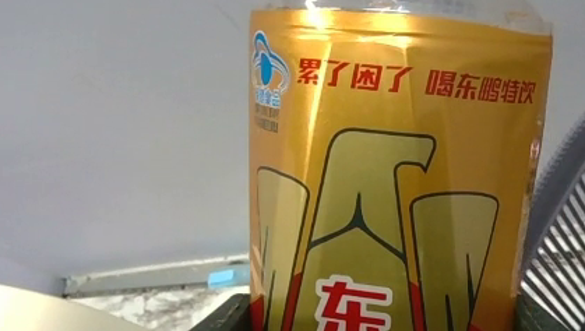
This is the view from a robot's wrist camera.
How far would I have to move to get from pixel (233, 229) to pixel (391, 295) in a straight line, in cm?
59.0 cm
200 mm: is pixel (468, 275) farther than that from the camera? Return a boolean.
false
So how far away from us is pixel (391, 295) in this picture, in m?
0.113 m
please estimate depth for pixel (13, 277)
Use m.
0.947 m
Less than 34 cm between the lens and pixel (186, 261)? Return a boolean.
false
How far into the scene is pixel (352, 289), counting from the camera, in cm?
11.5 cm
